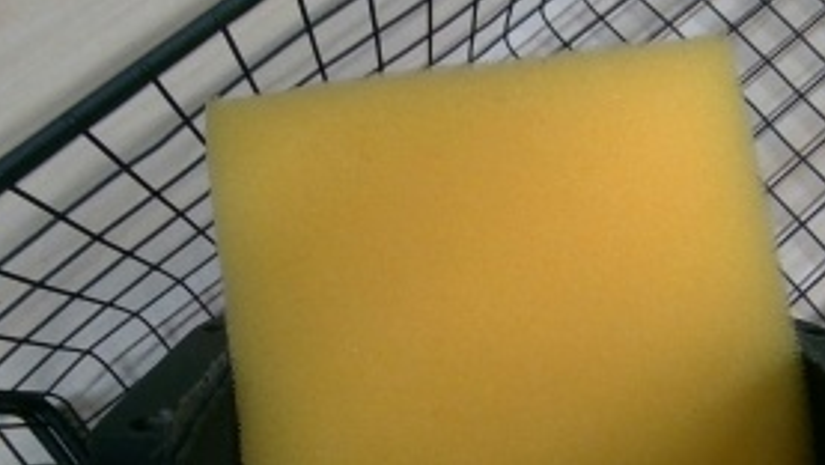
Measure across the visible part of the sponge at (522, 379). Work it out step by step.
Actual size ≈ 6.9 cm
Edges: (239, 413), (792, 348)
Size in the image = √((792 - 239)² + (413 - 348)²) = 557 px
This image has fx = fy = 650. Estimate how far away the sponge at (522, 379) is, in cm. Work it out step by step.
Distance = focal length × actual size / size in the image = 650 × 6.9 / 557 = 8.1 cm
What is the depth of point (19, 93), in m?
0.169
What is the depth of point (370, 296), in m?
0.077
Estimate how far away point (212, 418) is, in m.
0.074
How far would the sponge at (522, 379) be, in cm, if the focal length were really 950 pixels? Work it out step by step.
Distance = focal length × actual size / size in the image = 950 × 6.9 / 557 = 11.8 cm
